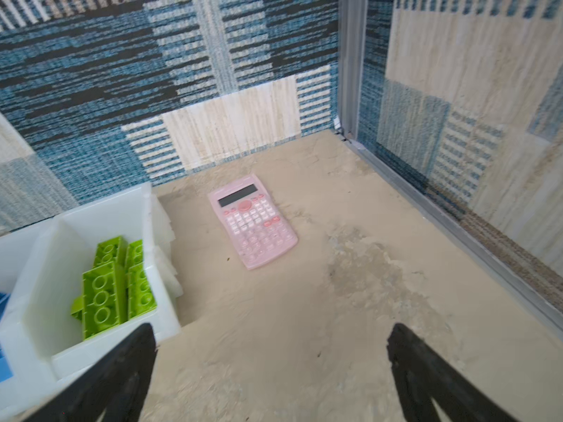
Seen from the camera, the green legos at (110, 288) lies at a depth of 23.5 cm.
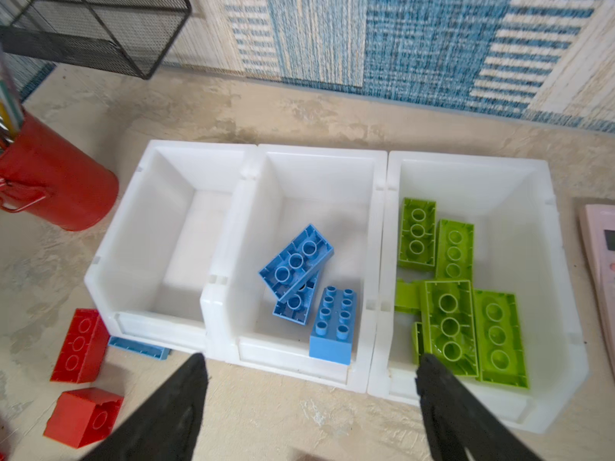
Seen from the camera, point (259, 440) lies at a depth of 22.7 cm.
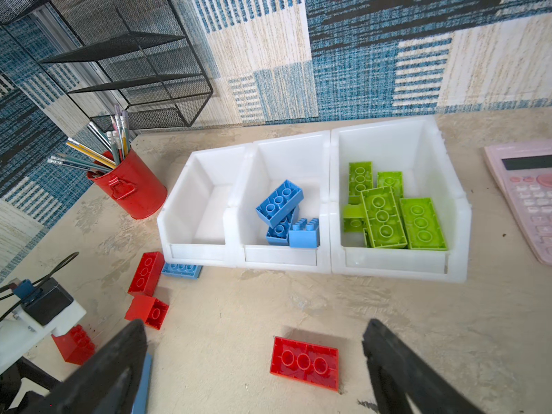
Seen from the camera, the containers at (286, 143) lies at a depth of 35.6 cm.
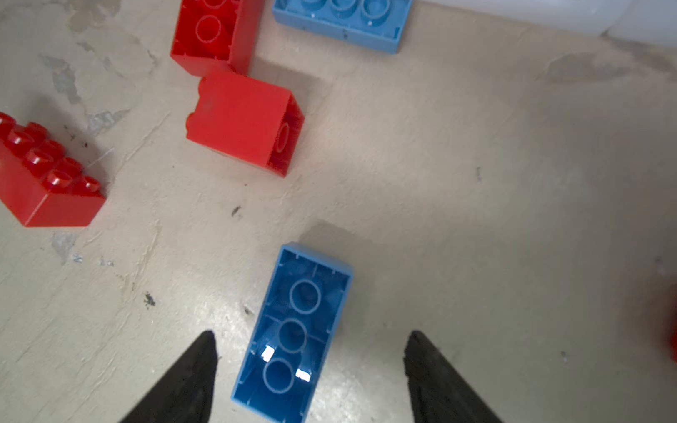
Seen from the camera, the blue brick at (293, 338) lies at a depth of 12.3 cm.
